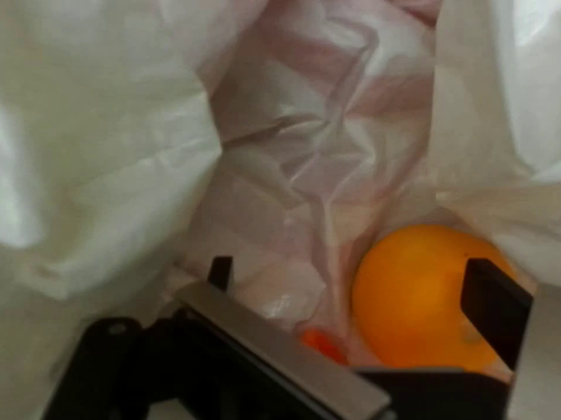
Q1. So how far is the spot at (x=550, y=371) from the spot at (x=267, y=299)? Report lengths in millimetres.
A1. I get 137 millimetres.

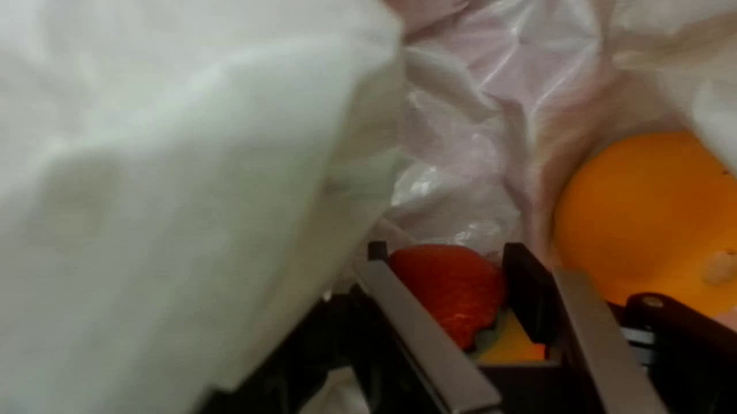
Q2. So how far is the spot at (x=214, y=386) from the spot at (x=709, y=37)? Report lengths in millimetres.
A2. I get 192 millimetres.

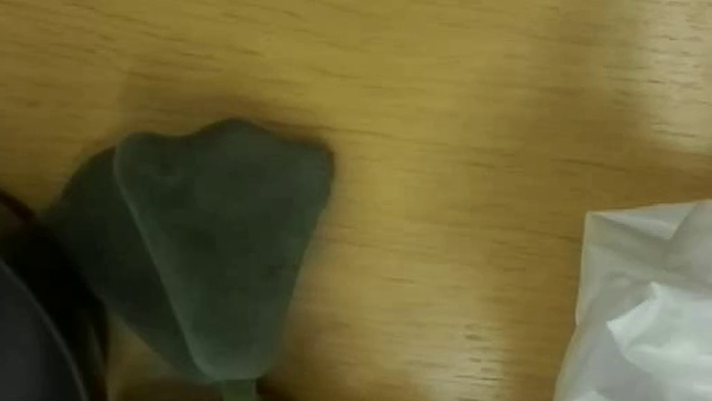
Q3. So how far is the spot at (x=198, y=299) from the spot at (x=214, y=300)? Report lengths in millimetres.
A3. I get 5 millimetres.

